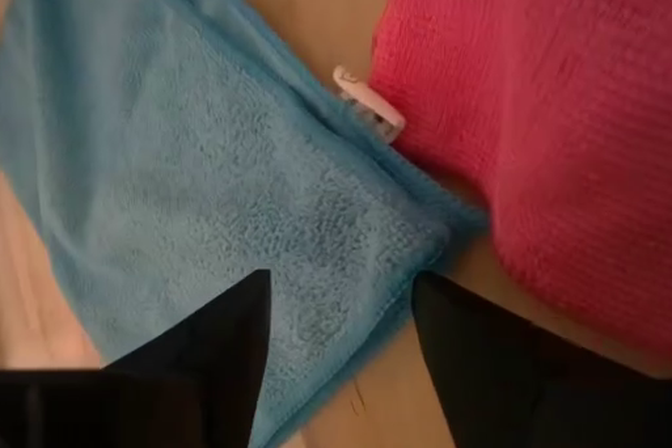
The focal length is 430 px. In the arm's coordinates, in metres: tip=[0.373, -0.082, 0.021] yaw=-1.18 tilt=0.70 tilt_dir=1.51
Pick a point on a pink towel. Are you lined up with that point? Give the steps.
Pink towel: at (571, 126)
Where the gripper would land if lowered vertically: (390, 280)
Gap right in the picture: about 0.048 m
Gap up in the picture: about 0.039 m
Picture right, in the arm's axes = (cos(yaw), sin(yaw)) = (cos(-1.18), sin(-1.18)) = (0.381, -0.925)
Picture up, in the arm's axes = (-sin(yaw), cos(yaw)) = (0.925, 0.381)
Move = gap right * picture right + gap up * picture up = 0.048 * (0.381, -0.925) + 0.039 * (0.925, 0.381) = (0.054, -0.030) m
Goal = tip + move = (0.373, -0.082) + (0.054, -0.030) = (0.427, -0.112) m
Length of the move = sqrt(0.054^2 + (-0.030)^2) = 0.062 m
Lined up (within 0.02 m)? 0.062 >= 0.02, so no
